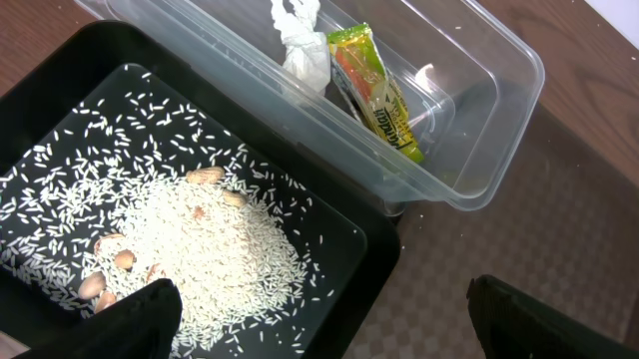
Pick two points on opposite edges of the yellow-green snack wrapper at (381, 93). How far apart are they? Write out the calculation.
Actual size ≈ 4.0 cm
Endpoints: (357, 106), (397, 86)
Size in pixels = √((397 - 357)² + (106 - 86)²) = 45 px
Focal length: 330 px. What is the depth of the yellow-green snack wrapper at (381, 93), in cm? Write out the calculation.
Distance from the camera = focal length · actual size / size in pixels = 330 · 4.0 / 45 = 29.3 cm
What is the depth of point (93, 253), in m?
0.22
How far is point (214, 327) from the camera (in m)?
0.23
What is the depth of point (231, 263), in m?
0.24
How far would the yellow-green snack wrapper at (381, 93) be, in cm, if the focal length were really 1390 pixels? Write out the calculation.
Distance from the camera = focal length · actual size / size in pixels = 1390 · 4.0 / 45 = 123.6 cm
